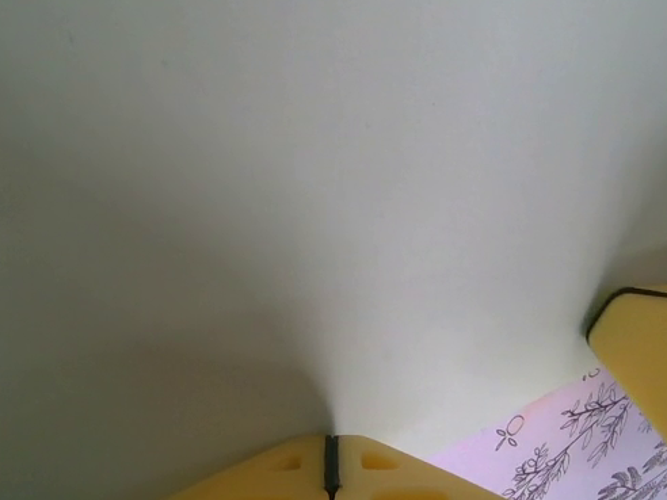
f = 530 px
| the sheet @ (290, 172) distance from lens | 7.3 cm. |
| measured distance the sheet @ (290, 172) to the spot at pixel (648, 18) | 8.6 cm. |
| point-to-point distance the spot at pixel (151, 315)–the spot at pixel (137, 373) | 0.8 cm. |
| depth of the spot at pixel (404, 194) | 8.6 cm. |
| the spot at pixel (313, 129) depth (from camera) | 7.3 cm. |
